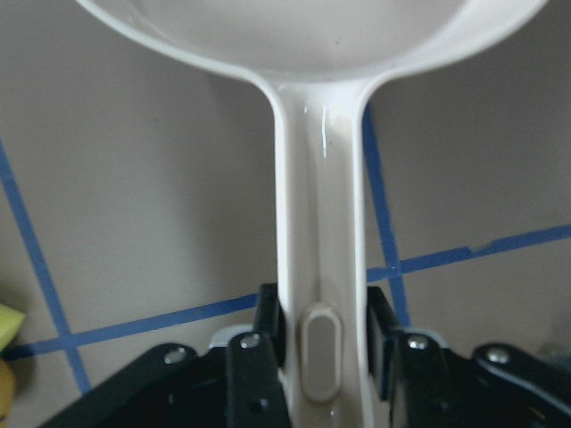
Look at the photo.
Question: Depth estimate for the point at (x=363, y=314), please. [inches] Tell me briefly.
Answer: Maybe 5.5 in.

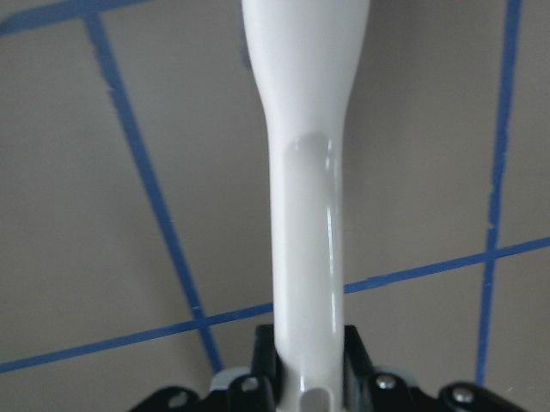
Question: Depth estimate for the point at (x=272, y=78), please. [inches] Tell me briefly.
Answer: Maybe 5.1 in.

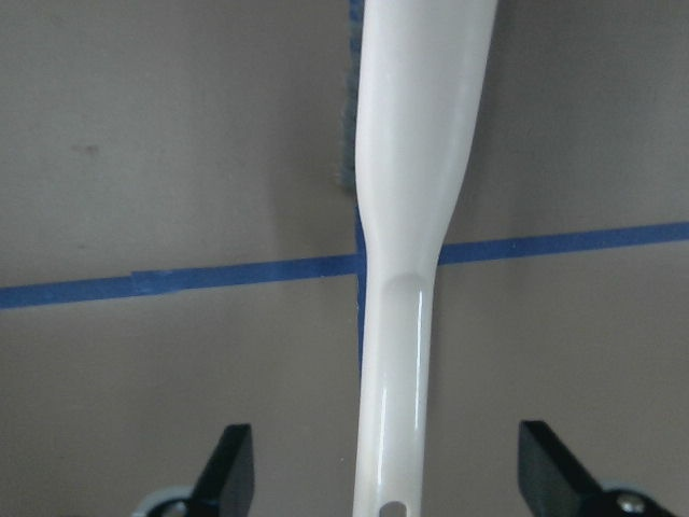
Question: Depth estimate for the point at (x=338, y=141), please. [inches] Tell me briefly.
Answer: Maybe 8.1 in.

